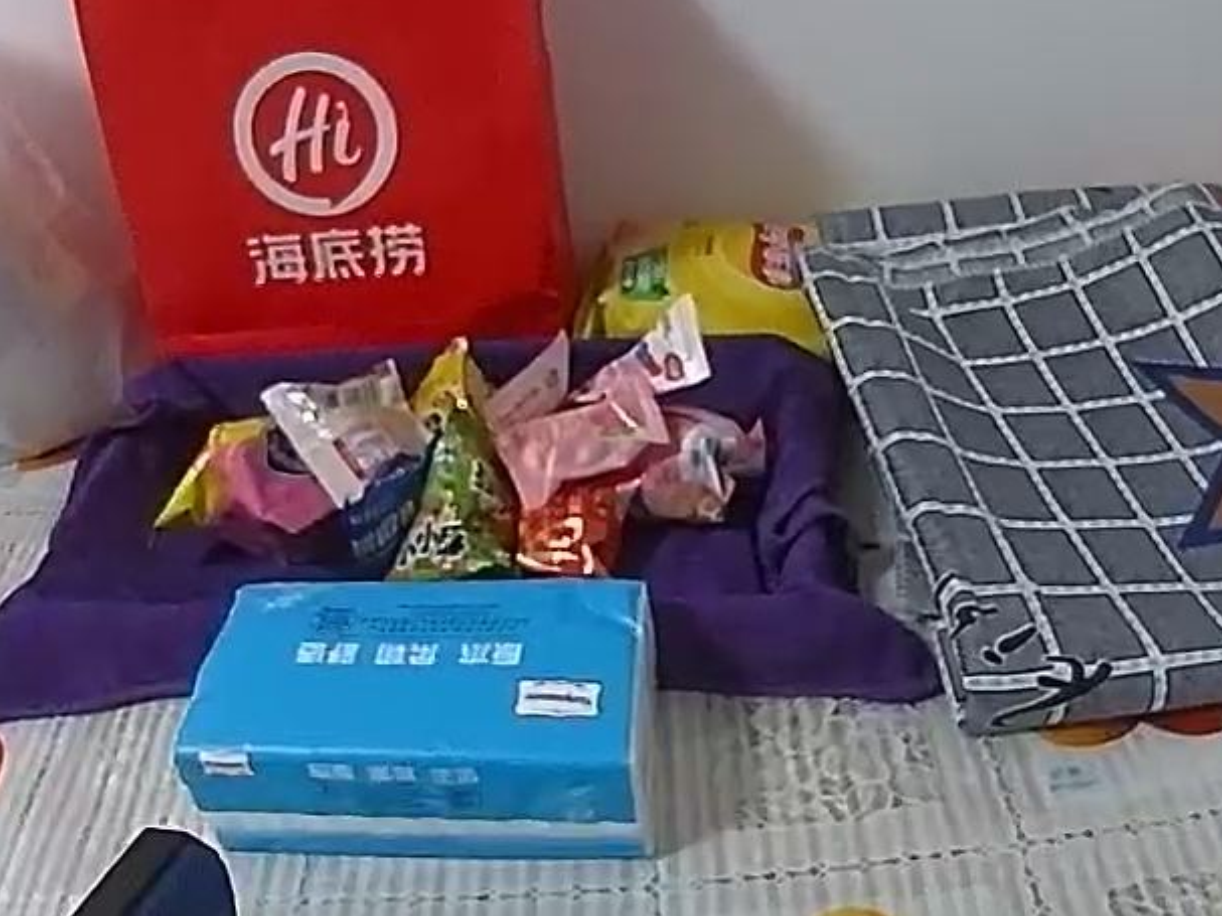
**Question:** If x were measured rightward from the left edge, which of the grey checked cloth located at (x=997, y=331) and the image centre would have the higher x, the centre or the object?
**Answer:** The object.

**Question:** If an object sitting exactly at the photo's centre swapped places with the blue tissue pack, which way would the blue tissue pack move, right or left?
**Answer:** Right.

